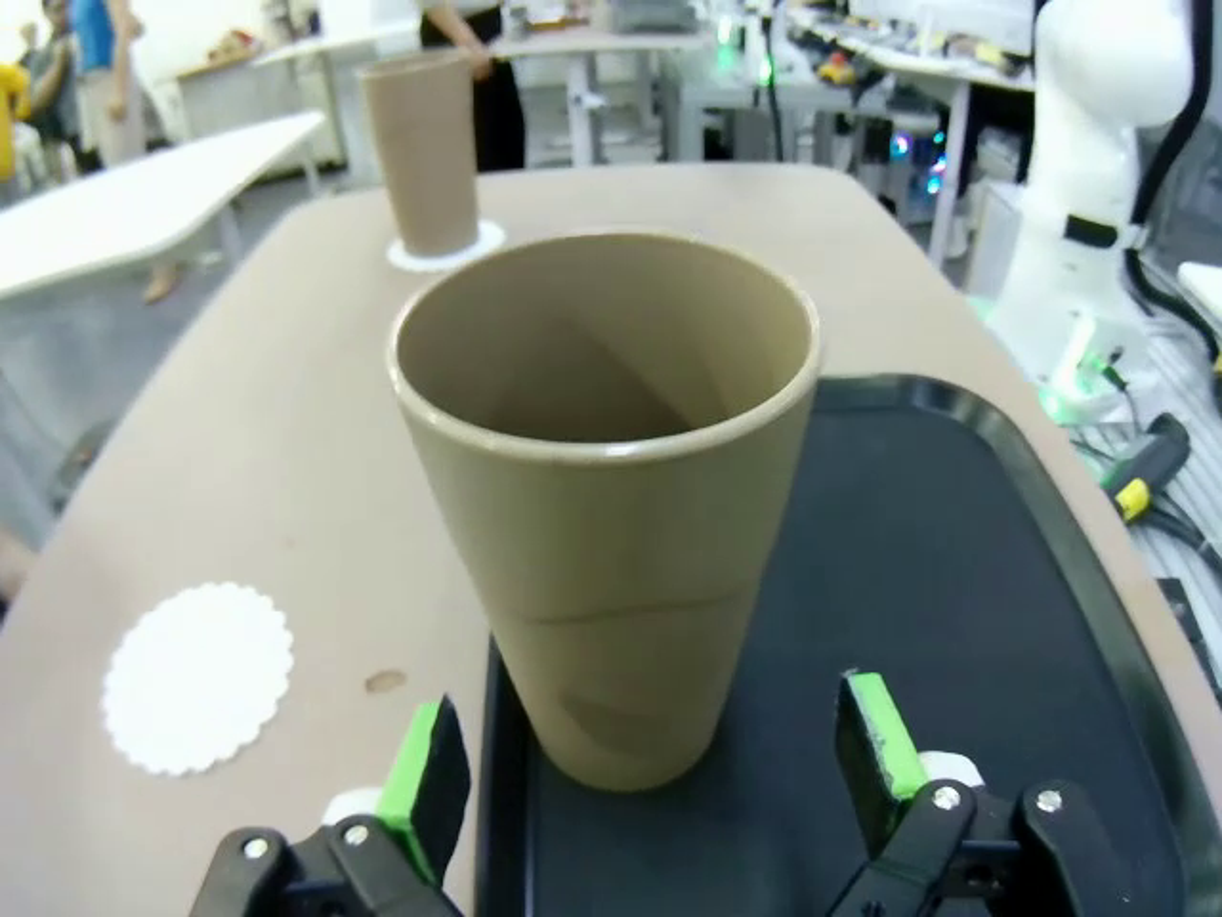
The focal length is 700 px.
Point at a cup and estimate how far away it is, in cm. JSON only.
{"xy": [604, 390], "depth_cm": 18.8}
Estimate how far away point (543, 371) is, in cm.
18.0
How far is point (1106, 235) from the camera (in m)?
0.485
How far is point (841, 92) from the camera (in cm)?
165.1
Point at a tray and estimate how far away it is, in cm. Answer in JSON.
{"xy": [936, 564], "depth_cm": 27.9}
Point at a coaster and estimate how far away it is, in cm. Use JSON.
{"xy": [197, 679], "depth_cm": 25.0}
